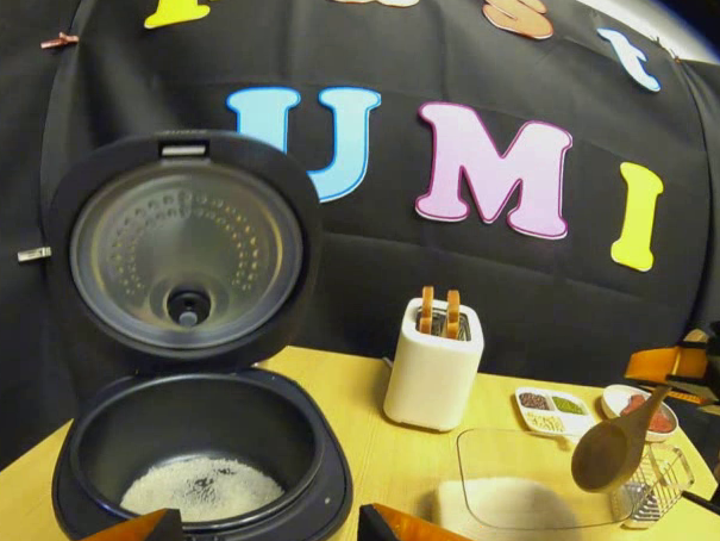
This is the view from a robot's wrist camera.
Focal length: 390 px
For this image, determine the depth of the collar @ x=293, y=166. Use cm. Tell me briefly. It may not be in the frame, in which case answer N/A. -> N/A
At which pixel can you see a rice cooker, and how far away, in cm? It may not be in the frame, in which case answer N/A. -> x=202, y=476, 31.2 centimetres
